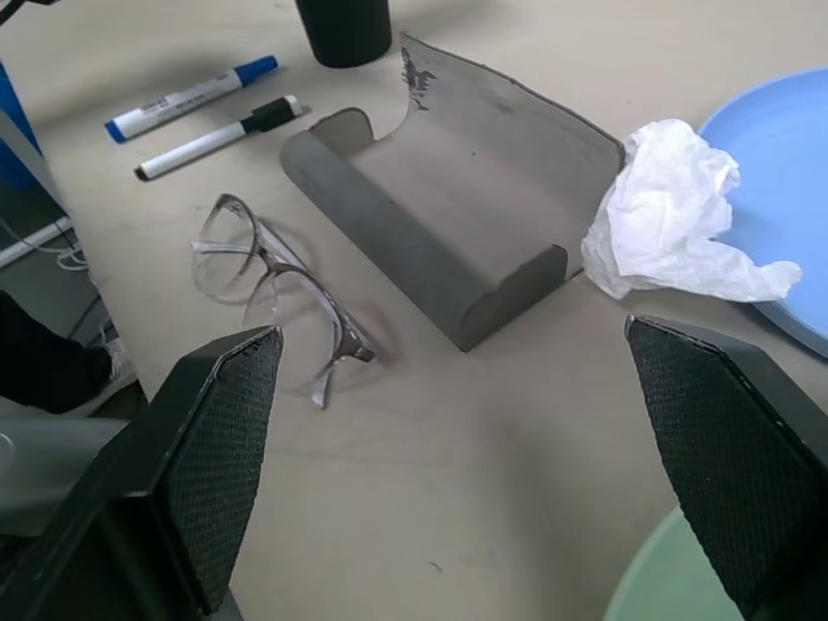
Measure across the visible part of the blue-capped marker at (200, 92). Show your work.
True size ≈ 13.0 cm
Endpoints: (110, 134), (275, 59)
Apparent size = sqrt((275 - 110)^2 + (134 - 59)^2) = 181 px
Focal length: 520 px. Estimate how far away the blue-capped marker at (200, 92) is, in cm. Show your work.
Distance from the camera = focal length * true size / apparent size = 520 * 13.0 / 181 = 37.3 cm
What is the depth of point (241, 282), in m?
0.25
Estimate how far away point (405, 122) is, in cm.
31.8
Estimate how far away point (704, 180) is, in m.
0.19
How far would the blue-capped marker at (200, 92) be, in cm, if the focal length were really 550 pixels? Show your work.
Distance from the camera = focal length * true size / apparent size = 550 * 13.0 / 181 = 39.5 cm
